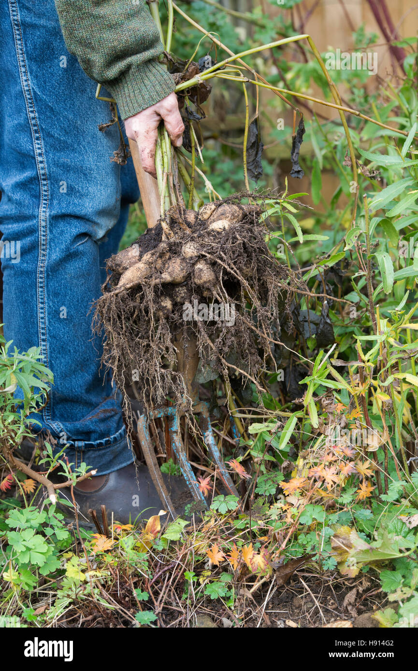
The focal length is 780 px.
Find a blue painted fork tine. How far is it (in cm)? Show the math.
Pixel: (183, 459)
Edge pixels: (169, 416), (206, 508)
Size in pixels = √((206 - 169)² + (508 - 416)²) = 99 px
Actual size ≈ 17.2 cm
Distance = focal length × actual size / size in pixels = 780 × 17.2 / 99 = 135.5 cm
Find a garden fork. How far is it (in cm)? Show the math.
Pixel: (188, 376)
Edge pixels: (134, 142), (204, 507)
Size in pixels = √((204 - 134)² + (507 - 142)²) = 372 px
Actual size ≈ 65.6 cm
Distance = focal length × actual size / size in pixels = 780 × 65.6 / 372 = 137.5 cm
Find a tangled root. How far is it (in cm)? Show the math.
Pixel: (194, 300)
Edge pixels: (113, 371), (265, 238)
Size in pixels = √((265 - 113)² + (371 - 238)²) = 202 px
Actual size ≈ 33.3 cm
Distance = focal length × actual size / size in pixels = 780 × 33.3 / 202 = 128.6 cm
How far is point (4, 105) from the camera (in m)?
1.38
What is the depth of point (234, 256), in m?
1.25
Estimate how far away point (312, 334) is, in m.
1.40
